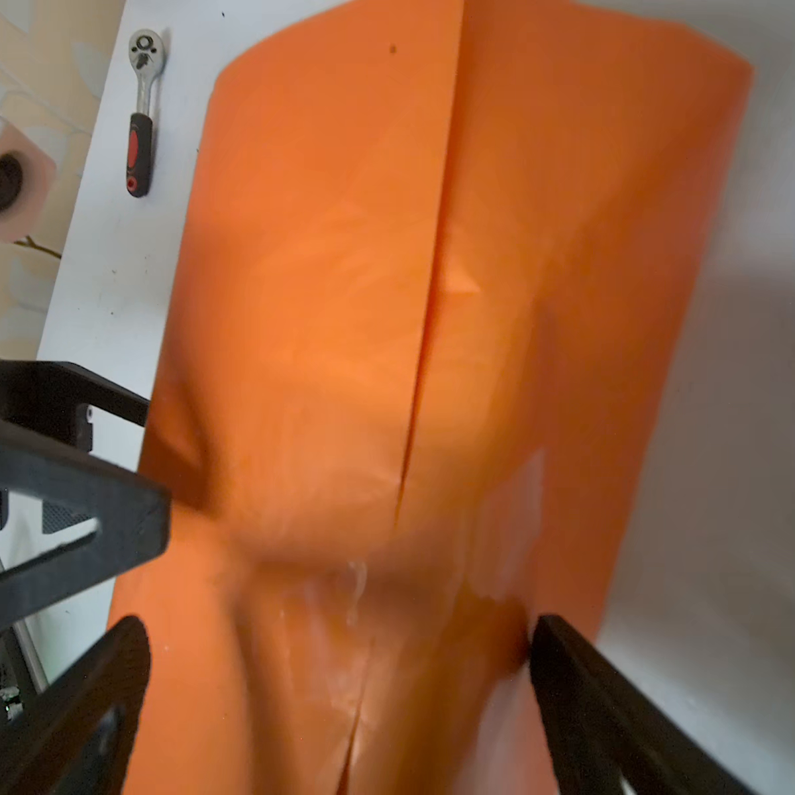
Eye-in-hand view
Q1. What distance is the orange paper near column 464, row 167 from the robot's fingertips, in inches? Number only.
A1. 3.6

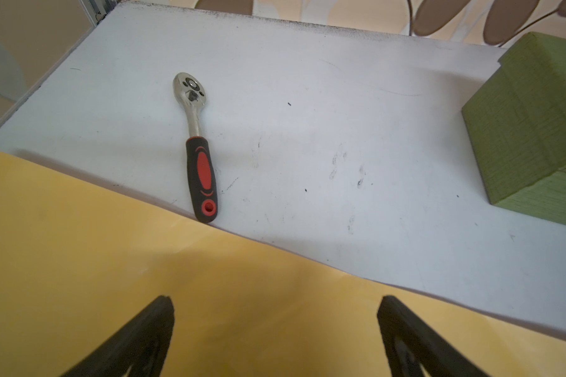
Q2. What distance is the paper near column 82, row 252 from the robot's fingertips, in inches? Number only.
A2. 5.4

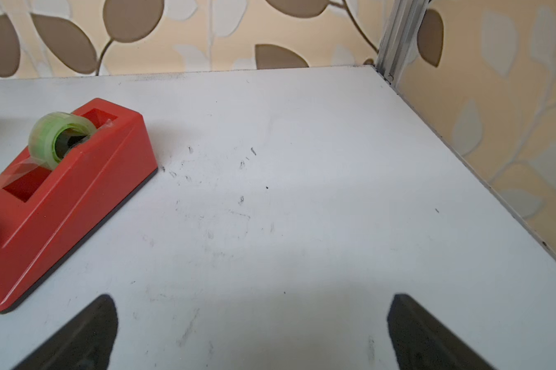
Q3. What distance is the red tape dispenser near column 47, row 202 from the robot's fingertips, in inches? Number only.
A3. 6.7

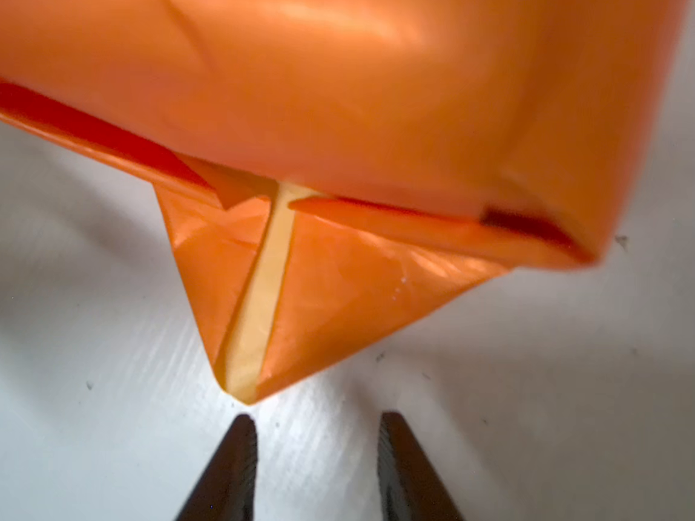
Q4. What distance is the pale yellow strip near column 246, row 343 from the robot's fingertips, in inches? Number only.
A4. 1.7

